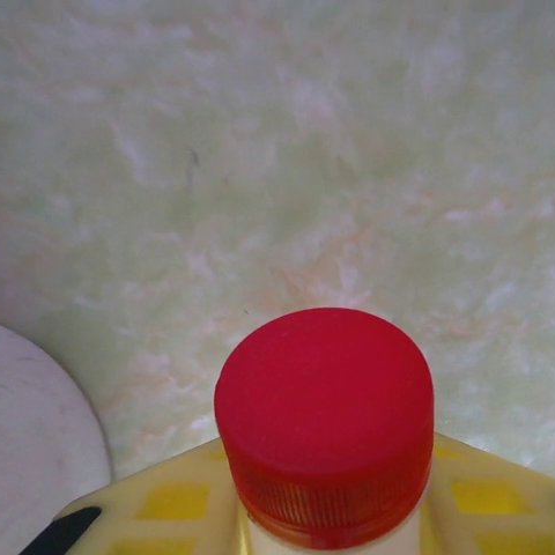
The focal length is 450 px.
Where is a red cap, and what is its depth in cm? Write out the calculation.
Pixel: (325, 398)
Opposite edges: (219, 428), (433, 428)
Size in the image = 433 - 219 = 214 px
Physical size ≈ 2.8 cm
Depth = focal length · physical size / size in the image = 450 · 2.8 / 214 = 5.9 cm
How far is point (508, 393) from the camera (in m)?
0.275
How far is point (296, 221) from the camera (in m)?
0.276
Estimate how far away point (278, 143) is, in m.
0.275
